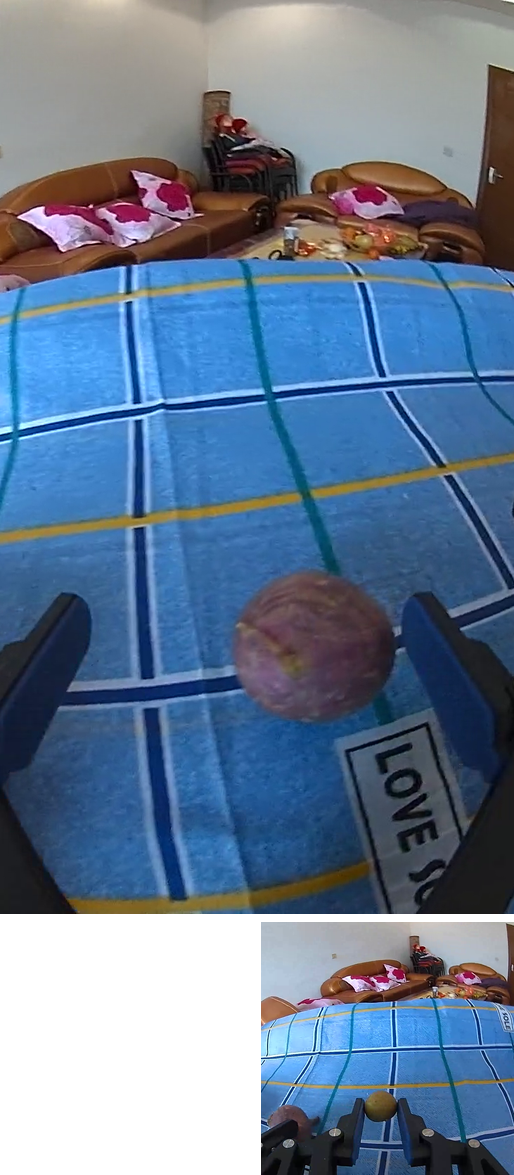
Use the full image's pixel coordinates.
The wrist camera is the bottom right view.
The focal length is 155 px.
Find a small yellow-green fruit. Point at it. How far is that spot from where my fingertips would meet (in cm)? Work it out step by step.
Where the fingertips would meet: at (380, 1105), depth ≈ 12.9 cm
Small yellow-green fruit: at (380, 1106), depth ≈ 10.8 cm
Ahead = object depth - fingertip depth = 10.8 - 12.9 = -2.1 cm
Right of the fingertips ≈ -0.1 cm
Down from the fingertips ≈ -0.5 cm
Distance = √(ahead² + right² + down²) = √((-2.1)² + (-0.1)² + (-0.5)²) = 2.2 cm
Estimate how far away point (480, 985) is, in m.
2.259
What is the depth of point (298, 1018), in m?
0.311
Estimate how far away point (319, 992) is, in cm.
220.6
